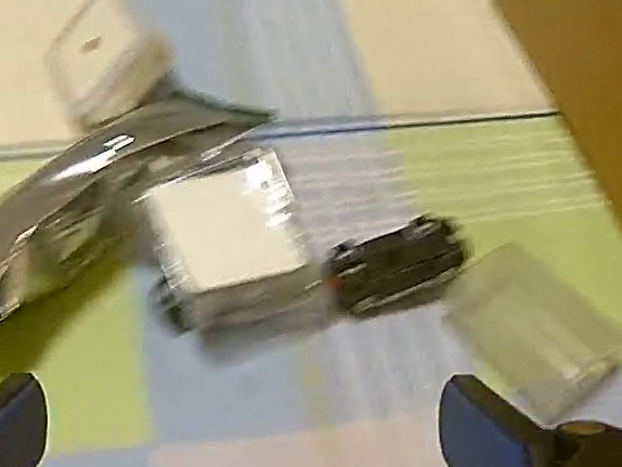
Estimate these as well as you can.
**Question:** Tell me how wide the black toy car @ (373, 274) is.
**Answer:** The black toy car @ (373, 274) measures 3.3 cm across.

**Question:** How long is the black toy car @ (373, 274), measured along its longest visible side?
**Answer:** End to end, the black toy car @ (373, 274) spans about 6.4 cm.

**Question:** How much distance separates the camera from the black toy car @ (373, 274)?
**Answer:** The z-distance from the camera to the black toy car @ (373, 274) is 36.3 cm.

